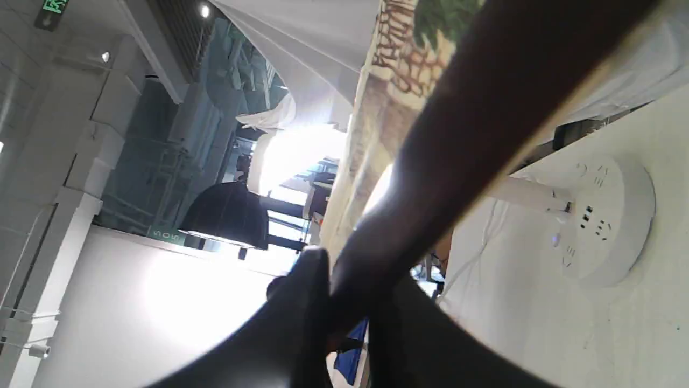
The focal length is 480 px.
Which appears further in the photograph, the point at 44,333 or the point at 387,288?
the point at 44,333

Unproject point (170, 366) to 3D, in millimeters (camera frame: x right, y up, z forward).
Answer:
(-1358, -1419, 3719)

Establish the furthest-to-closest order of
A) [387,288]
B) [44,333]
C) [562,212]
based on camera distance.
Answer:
[44,333] > [562,212] > [387,288]

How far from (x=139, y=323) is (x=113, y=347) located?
0.25 m

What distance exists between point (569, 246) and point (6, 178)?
171.17 inches

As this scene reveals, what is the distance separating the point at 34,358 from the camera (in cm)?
364.4

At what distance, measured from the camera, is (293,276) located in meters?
0.10

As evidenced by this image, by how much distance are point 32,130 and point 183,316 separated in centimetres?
194.1

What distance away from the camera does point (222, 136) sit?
5197mm

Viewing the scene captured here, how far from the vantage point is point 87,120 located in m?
3.99

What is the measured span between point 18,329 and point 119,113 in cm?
182.0

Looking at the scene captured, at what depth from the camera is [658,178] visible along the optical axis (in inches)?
18.79

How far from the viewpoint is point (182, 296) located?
3889 millimetres

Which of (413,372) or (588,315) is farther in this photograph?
(588,315)

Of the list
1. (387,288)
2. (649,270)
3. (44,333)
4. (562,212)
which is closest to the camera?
(387,288)

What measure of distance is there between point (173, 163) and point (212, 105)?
2.413ft

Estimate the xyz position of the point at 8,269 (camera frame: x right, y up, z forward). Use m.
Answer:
(-2.543, -0.661, 3.628)

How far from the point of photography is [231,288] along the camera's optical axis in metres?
3.95

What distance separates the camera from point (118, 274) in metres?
3.91

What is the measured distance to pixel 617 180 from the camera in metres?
0.52

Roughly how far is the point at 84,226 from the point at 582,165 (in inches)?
164.12

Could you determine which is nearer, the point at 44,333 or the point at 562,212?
the point at 562,212

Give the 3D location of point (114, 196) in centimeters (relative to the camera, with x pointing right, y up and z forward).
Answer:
(-220.0, -15.1, 457.6)
